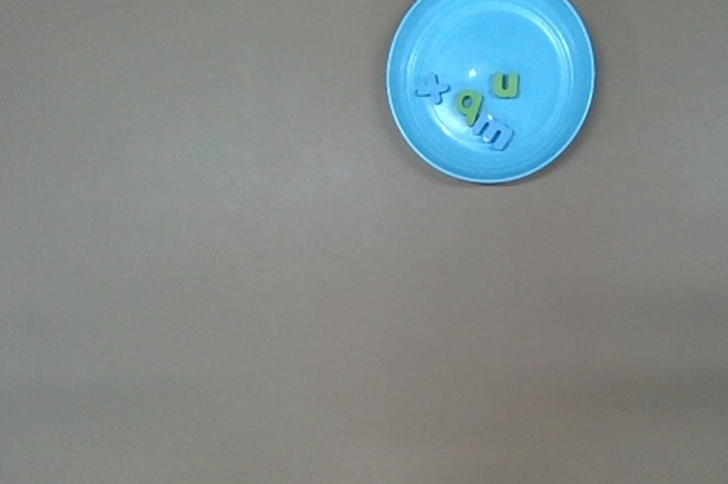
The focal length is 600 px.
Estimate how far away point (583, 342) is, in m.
0.63
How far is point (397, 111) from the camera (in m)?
0.58
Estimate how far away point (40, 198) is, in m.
0.64
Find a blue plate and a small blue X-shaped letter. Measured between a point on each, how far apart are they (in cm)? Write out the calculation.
Blue plate: at (489, 31), depth ≈ 58.0 cm
Small blue X-shaped letter: at (431, 88), depth ≈ 59.3 cm
Difference in the image plane ≈ 7.7 cm
Depth difference = 59.3 − 58.0 = 1.3 cm
Straight-line distance = √(difference in the image plane² + depth difference²) = √(7.7² + 1.3²) = 7.8 cm
